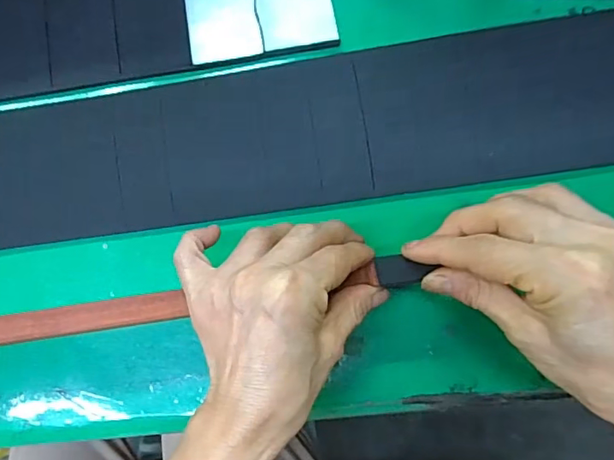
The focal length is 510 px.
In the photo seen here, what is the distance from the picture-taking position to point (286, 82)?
0.350m

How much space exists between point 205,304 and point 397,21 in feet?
0.775

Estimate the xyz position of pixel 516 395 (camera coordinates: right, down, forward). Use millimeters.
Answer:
(119, 100, 325)

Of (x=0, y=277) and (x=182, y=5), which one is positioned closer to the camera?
(x=0, y=277)

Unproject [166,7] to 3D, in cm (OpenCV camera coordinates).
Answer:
(-10.0, -15.4, 35.5)

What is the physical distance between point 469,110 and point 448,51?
0.147 feet

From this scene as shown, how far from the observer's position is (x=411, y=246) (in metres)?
0.273

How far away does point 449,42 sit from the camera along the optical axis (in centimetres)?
37.5

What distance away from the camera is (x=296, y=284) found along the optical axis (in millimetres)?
227

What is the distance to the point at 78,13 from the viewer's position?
0.346 m

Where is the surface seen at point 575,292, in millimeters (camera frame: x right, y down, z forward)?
(102, 26, 225)

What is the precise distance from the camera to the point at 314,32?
0.363 m

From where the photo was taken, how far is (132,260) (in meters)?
0.316

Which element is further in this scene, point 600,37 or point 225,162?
point 600,37

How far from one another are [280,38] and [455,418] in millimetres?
843

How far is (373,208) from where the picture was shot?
34.0cm

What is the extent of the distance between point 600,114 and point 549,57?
0.158 ft

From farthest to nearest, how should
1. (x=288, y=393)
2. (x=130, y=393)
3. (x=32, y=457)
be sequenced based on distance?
(x=32, y=457), (x=130, y=393), (x=288, y=393)

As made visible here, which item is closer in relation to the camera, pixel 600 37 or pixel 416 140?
pixel 416 140

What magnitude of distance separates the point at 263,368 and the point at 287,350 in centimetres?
1.4

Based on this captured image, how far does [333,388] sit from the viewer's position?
315mm

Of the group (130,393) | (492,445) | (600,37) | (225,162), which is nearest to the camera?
(130,393)

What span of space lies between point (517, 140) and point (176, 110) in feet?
0.704
